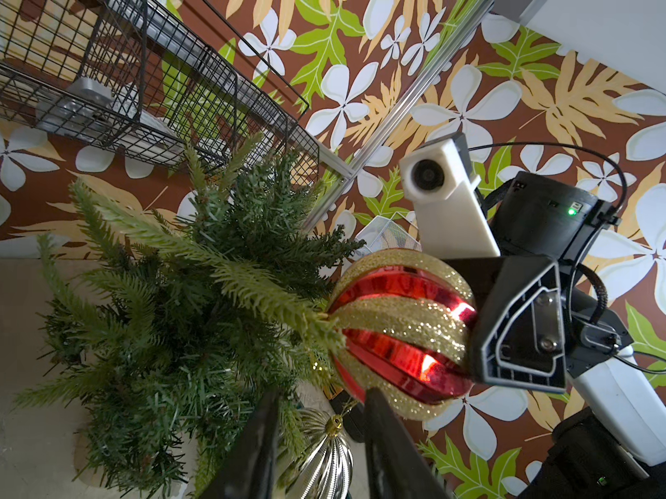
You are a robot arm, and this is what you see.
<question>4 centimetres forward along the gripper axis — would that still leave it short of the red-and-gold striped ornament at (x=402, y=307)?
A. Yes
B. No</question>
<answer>B.</answer>
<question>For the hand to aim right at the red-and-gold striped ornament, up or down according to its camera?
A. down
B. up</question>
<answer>B.</answer>
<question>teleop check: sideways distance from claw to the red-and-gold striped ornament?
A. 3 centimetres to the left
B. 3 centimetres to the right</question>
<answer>B.</answer>
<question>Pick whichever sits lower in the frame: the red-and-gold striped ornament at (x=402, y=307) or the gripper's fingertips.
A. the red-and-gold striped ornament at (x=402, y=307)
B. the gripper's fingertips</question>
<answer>B.</answer>
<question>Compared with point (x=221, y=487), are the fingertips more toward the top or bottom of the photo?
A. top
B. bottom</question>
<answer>A.</answer>
